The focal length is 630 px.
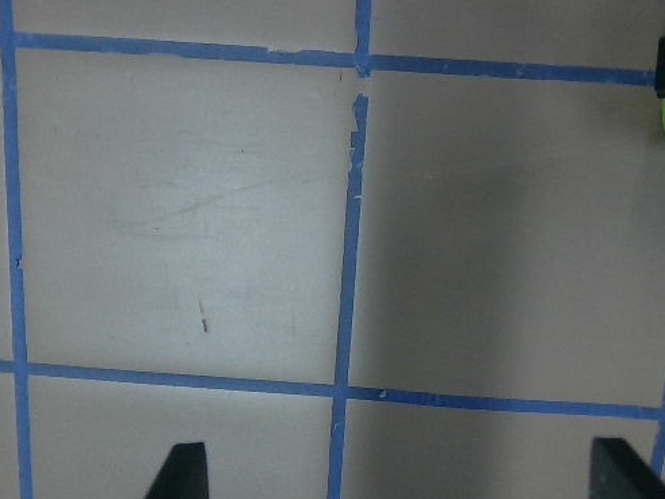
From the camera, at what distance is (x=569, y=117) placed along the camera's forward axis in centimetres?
41.4

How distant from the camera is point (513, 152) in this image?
0.42 meters

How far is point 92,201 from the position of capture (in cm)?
44.6

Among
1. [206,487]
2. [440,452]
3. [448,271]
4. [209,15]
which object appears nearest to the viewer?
[206,487]

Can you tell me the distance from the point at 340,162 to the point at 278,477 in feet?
0.81

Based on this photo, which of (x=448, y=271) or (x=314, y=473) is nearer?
(x=448, y=271)

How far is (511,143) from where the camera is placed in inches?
16.53

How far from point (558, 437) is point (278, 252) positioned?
0.25 metres

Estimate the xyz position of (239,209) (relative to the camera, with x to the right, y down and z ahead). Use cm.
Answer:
(-6.6, -2.8, 44.2)

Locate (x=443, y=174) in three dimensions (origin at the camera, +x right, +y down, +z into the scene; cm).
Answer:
(7.6, -5.2, 42.8)

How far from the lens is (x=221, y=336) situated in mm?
466

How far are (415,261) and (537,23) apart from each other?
177mm

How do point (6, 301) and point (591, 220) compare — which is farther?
point (6, 301)

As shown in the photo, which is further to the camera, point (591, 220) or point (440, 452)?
point (440, 452)

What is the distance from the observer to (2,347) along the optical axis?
1.565 ft

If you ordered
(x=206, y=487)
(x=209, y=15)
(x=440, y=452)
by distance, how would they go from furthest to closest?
(x=440, y=452) → (x=209, y=15) → (x=206, y=487)

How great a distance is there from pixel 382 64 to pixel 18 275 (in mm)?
301

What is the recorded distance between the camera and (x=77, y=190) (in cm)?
44.4

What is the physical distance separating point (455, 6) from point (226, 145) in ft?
0.58

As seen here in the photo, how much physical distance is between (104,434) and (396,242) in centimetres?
26.8

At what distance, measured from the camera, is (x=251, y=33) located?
411mm

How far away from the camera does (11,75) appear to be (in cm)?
42.7

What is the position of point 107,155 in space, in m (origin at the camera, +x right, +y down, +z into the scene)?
(-0.156, -0.065, 0.437)
